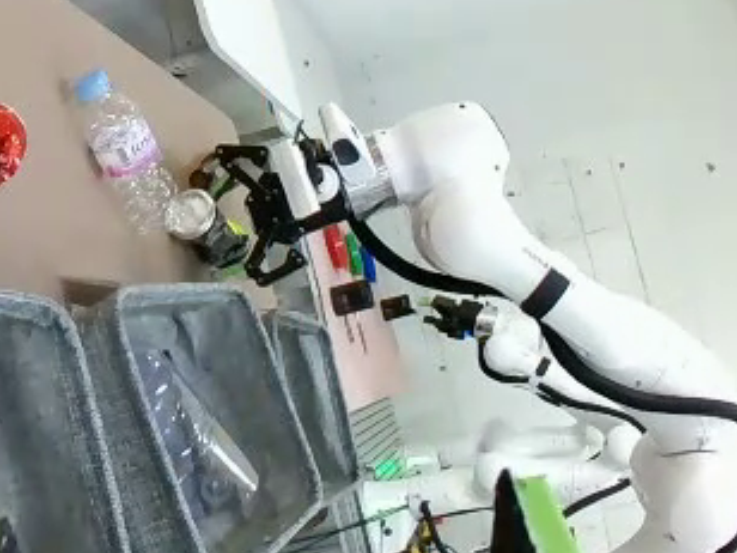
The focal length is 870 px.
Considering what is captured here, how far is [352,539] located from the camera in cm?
203.1

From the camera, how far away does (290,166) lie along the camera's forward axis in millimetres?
866

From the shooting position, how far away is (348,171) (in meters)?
0.89

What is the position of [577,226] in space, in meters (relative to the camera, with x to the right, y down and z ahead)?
(0.853, -0.202, 3.462)

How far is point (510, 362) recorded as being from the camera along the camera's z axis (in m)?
2.29

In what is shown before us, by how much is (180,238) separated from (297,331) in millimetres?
267

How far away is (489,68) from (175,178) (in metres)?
2.77

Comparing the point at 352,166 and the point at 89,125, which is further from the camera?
the point at 352,166

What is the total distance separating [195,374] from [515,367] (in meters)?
1.57

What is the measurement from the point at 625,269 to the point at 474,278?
268.7cm

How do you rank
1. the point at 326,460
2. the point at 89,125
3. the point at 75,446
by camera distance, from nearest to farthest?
the point at 75,446
the point at 89,125
the point at 326,460

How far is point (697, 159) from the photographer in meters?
3.34

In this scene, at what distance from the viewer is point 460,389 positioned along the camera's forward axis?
3491 millimetres

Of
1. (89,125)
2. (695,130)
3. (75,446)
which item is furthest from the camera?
(695,130)

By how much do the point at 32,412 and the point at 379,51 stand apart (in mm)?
3166

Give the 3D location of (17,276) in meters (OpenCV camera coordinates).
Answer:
(-0.251, 0.000, 0.589)

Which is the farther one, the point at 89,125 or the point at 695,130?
the point at 695,130

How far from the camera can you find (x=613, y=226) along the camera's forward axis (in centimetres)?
342.6

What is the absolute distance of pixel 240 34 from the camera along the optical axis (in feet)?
4.88

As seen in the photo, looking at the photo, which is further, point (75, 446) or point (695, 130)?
point (695, 130)

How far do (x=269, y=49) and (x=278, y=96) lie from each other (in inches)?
3.94

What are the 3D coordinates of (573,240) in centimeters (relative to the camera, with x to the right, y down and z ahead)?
(83.2, -14.4, 346.2)

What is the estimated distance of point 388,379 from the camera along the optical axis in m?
2.81
